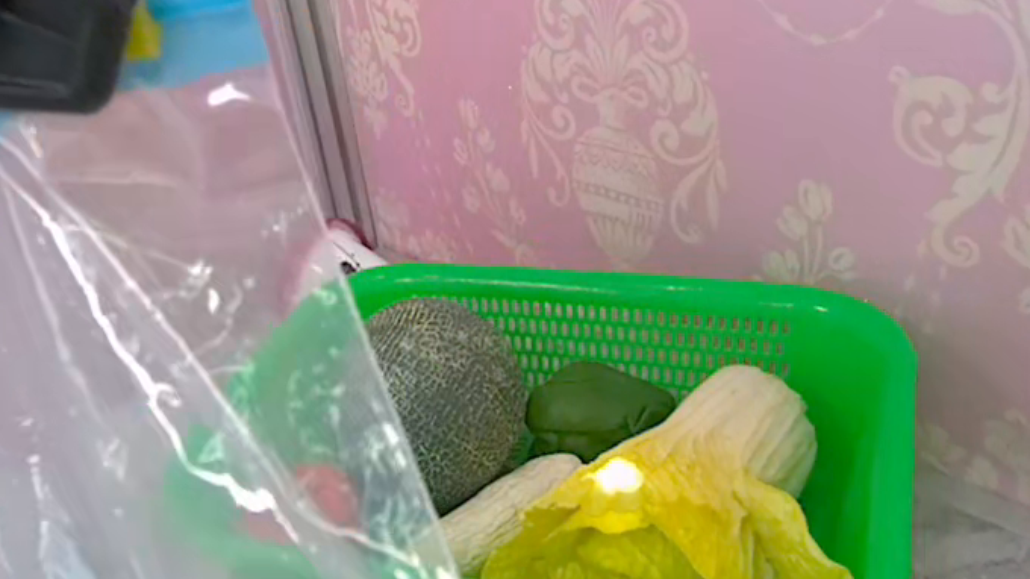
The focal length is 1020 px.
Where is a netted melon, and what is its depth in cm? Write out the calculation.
Location: (440, 349)
Endpoints: (422, 297), (491, 481)
Size in the image = sqrt((491 - 422)^2 + (481 - 297)^2) = 197 px
Real size: about 10.7 cm
Distance = focal length * real size / size in the image = 1020 * 10.7 / 197 = 55.4 cm
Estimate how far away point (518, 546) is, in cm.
52.6
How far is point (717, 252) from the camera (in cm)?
67.0
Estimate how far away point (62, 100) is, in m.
0.111
